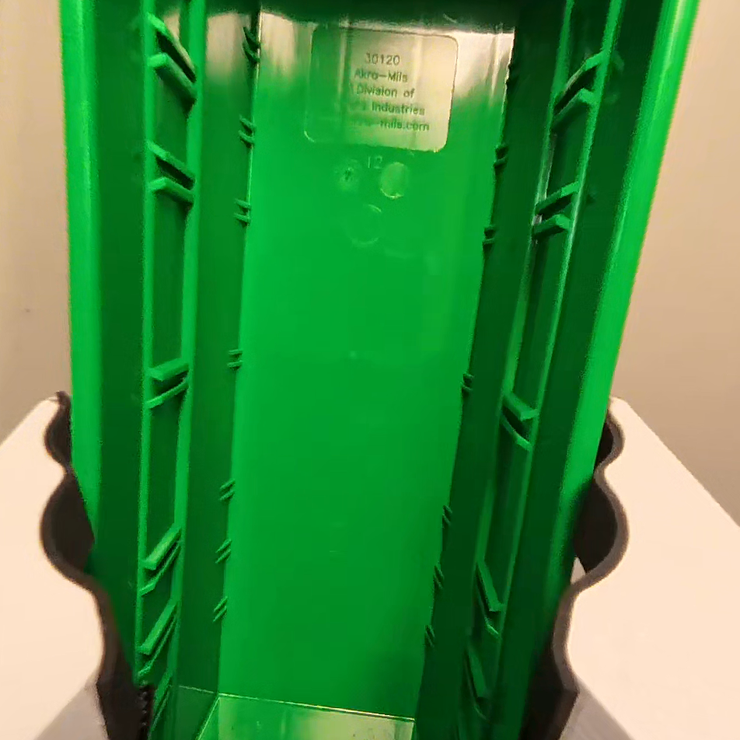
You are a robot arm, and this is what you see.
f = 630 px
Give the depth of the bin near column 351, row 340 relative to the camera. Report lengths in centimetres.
18.9cm.
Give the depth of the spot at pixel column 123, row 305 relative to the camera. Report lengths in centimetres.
11.9cm.
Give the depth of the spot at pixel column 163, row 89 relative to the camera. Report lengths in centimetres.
13.0cm.
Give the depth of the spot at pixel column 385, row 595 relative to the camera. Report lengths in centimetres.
19.7cm.
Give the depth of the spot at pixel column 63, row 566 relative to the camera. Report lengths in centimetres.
7.8cm.
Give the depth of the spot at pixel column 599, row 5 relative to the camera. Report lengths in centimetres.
12.9cm.
